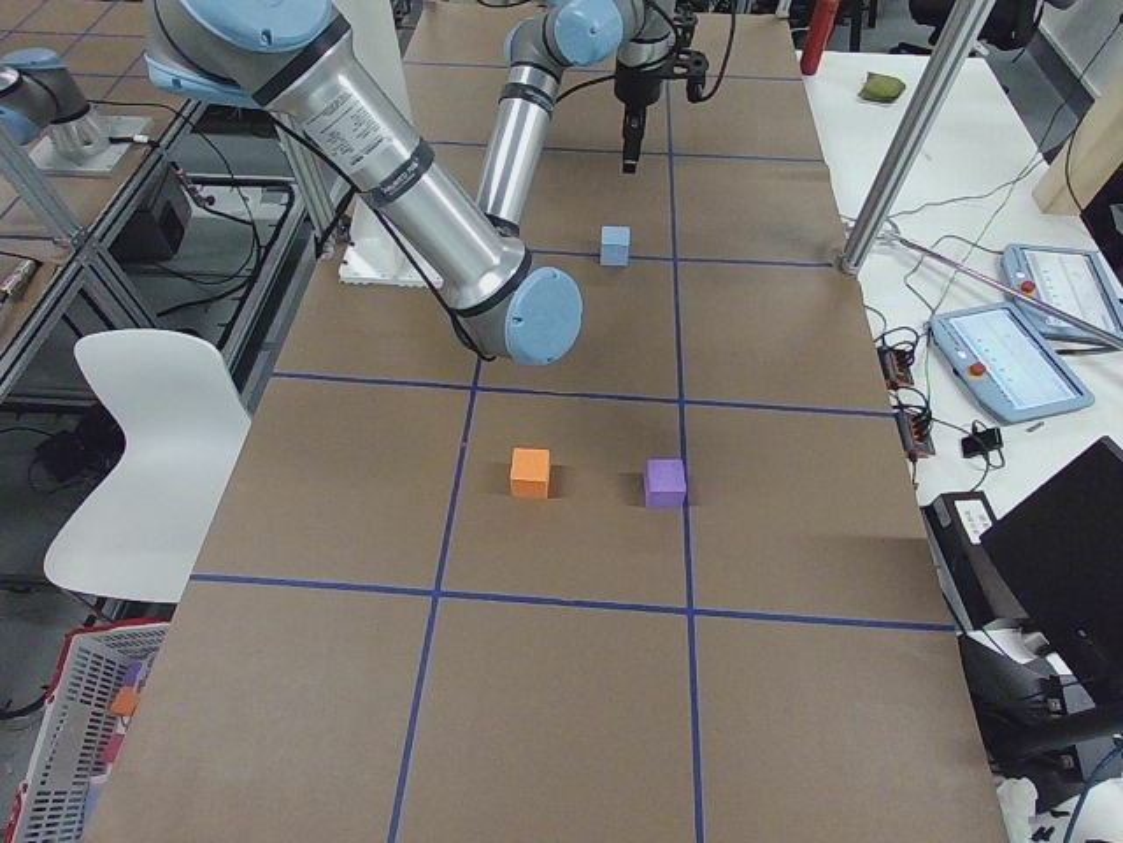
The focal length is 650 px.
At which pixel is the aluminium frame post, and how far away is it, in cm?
(962, 27), 101.3 cm
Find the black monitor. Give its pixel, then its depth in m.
(1060, 552), 0.865 m
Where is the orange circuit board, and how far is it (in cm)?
(915, 427), 127.6 cm
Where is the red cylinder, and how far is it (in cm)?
(820, 27), 201.4 cm
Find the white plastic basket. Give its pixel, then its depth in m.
(99, 673), 1.660 m
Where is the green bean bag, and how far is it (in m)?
(883, 88), 2.015 m
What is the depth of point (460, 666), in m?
0.957
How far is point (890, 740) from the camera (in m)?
0.901
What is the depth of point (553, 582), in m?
1.028
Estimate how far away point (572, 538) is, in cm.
107.1
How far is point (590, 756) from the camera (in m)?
0.889
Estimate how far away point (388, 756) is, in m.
0.890
